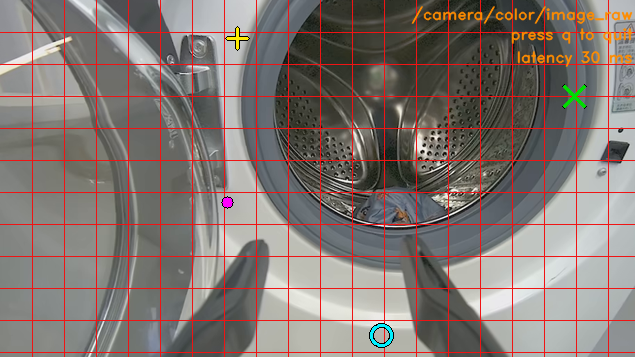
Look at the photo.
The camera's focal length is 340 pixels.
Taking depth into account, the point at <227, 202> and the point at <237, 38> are 15.5 cm apart.
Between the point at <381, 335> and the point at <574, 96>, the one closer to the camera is the point at <574, 96>.
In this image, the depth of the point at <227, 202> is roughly 35.1 cm.
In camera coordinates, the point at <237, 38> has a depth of 28.6 cm.
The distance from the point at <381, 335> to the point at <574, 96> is 32.7 cm.
